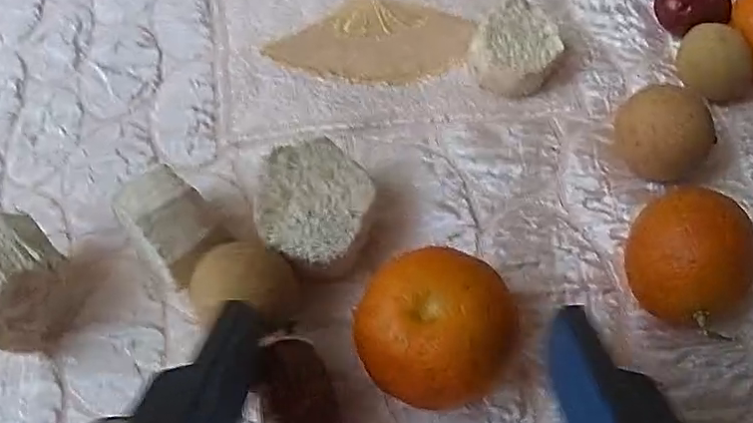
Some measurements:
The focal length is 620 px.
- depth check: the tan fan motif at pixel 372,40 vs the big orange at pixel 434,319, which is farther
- The tan fan motif
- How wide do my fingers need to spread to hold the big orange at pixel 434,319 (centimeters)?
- 3.1 centimeters
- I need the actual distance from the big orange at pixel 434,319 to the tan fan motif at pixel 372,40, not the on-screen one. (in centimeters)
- 10.8 centimeters
